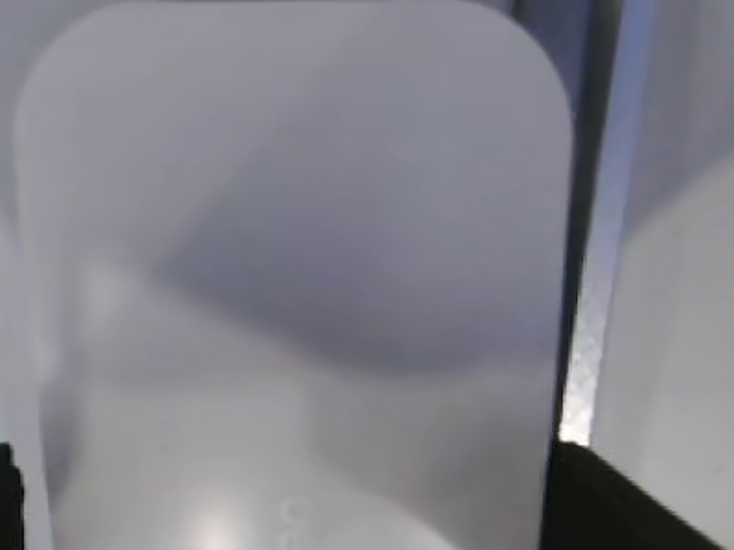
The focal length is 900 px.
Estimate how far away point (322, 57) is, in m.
0.10
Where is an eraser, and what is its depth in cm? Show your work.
Position in the image: (293, 363)
Endpoints: (46, 391), (552, 391)
Size in the image = 552 - 46 = 506 px
True size: about 6.0 cm
Distance from the camera = focal length * true size / size in the image = 900 * 6.0 / 506 = 10.7 cm
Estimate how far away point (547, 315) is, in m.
0.10
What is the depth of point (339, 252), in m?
0.10
